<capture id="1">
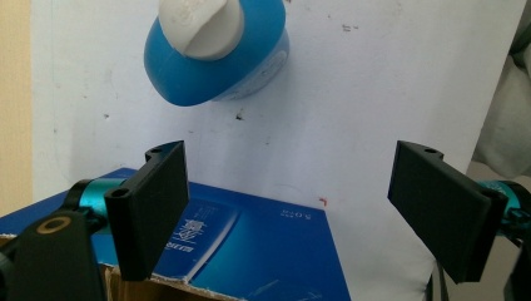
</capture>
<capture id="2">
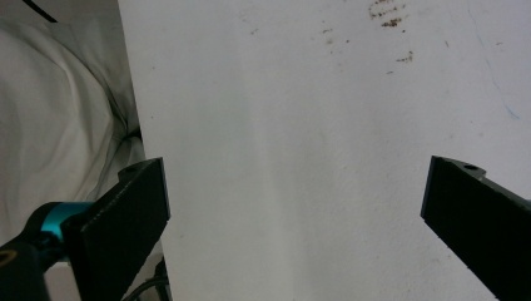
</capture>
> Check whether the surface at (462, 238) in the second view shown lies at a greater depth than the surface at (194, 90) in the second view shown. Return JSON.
{"answer": false}
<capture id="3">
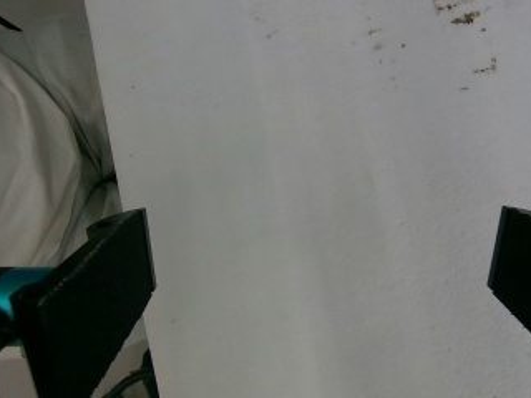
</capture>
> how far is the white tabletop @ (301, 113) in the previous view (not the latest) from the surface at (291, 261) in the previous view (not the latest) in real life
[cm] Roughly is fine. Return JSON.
{"answer_cm": 12}
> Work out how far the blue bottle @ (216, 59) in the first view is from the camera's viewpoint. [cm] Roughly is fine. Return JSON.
{"answer_cm": 12}
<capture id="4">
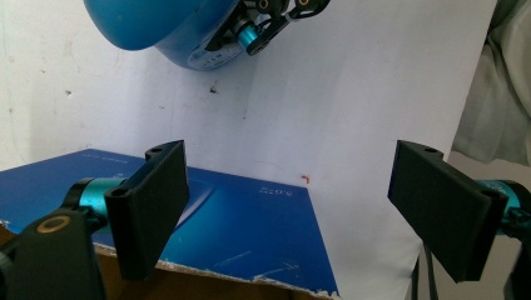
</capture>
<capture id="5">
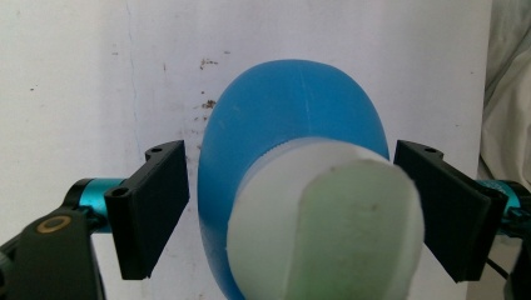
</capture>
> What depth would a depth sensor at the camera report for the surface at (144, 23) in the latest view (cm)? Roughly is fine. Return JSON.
{"answer_cm": 21}
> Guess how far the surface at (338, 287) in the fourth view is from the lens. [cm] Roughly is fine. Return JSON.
{"answer_cm": 33}
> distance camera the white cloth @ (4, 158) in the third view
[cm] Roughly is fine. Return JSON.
{"answer_cm": 34}
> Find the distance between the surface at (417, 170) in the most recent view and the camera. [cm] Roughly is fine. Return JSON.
{"answer_cm": 9}
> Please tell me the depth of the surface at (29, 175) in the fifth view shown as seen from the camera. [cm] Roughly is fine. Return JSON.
{"answer_cm": 22}
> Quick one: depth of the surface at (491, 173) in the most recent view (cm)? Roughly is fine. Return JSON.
{"answer_cm": 36}
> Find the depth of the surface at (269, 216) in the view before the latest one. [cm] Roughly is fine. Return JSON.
{"answer_cm": 21}
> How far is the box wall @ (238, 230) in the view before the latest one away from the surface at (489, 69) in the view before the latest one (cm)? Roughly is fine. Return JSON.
{"answer_cm": 42}
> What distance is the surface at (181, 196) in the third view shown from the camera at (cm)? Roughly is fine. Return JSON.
{"answer_cm": 23}
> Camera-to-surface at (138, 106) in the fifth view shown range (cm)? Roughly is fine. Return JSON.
{"answer_cm": 22}
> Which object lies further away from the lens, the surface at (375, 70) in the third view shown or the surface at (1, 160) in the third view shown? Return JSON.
{"answer": "surface at (1, 160) in the third view shown"}
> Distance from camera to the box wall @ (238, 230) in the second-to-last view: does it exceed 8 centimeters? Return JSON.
{"answer": true}
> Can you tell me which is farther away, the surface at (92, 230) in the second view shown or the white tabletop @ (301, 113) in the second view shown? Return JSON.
{"answer": "white tabletop @ (301, 113) in the second view shown"}
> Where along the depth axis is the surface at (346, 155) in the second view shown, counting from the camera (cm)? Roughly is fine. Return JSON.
{"answer_cm": 23}
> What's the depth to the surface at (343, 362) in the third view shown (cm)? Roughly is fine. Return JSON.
{"answer_cm": 21}
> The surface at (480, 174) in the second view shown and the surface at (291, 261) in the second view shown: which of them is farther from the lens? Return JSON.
{"answer": "surface at (291, 261) in the second view shown"}
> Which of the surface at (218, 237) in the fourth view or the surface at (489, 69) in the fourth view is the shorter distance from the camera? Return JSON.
{"answer": "surface at (218, 237) in the fourth view"}
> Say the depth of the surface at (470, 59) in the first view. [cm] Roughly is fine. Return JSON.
{"answer_cm": 27}
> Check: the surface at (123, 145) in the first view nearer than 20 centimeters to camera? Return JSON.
{"answer": false}
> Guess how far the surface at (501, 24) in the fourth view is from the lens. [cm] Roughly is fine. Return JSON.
{"answer_cm": 41}
